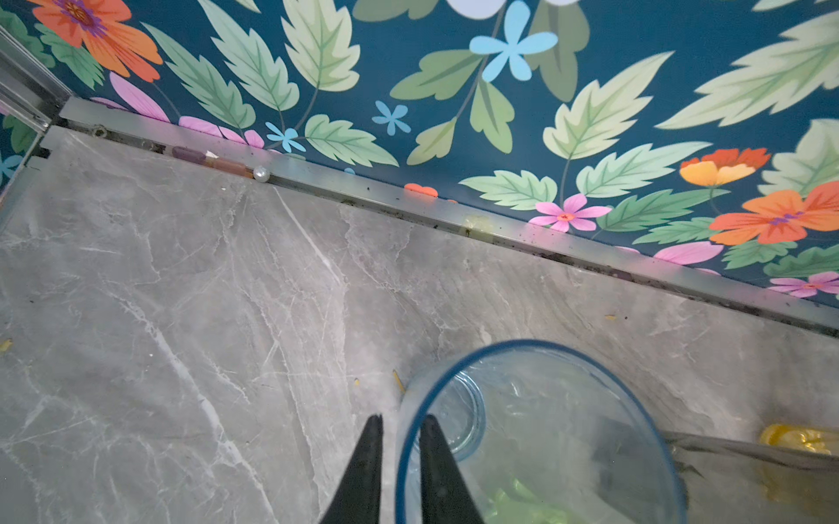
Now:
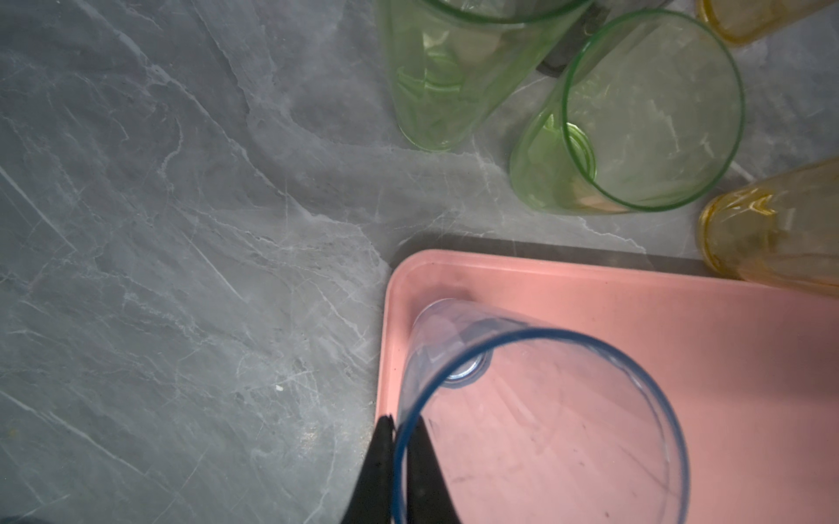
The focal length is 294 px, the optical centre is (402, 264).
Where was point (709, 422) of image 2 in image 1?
out of view
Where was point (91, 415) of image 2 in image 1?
out of view
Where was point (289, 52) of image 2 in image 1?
hidden
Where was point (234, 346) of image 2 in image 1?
out of view
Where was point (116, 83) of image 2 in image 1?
[180, 456]
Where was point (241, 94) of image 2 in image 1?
[315, 490]
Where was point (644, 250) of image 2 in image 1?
out of view
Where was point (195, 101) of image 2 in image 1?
[261, 491]
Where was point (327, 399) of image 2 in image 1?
out of view
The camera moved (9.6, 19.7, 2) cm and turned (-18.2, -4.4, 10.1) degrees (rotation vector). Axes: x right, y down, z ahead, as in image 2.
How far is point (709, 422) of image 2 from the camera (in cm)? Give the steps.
In image 1: out of view, so can't triangulate
Depth by eye ≈ 22.6 cm
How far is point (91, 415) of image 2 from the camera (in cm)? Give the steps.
In image 1: out of view, so can't triangulate
Depth by eye ≈ 22.1 cm
